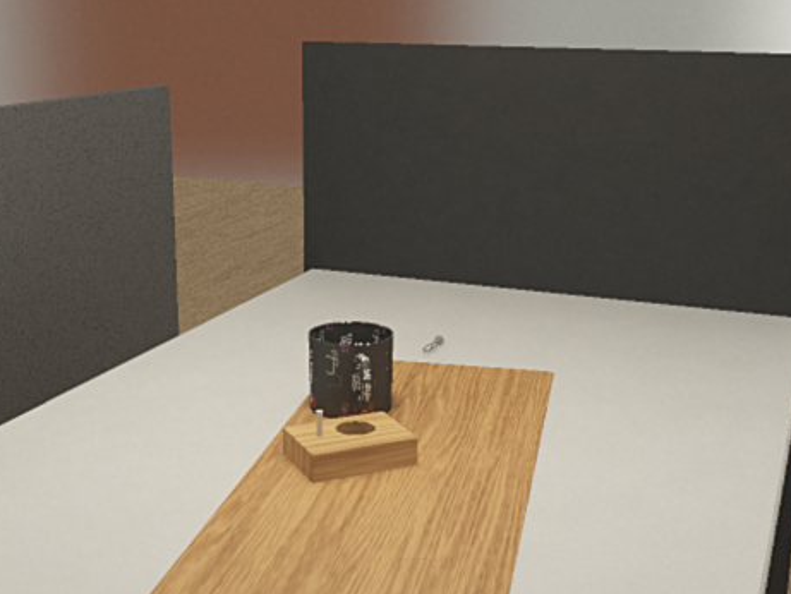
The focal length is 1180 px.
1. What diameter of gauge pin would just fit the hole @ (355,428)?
3.1 centimetres
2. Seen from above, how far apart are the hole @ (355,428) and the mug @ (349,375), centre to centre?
11.0 centimetres
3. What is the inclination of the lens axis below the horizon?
15 degrees
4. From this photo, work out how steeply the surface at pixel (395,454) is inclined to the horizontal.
90 degrees
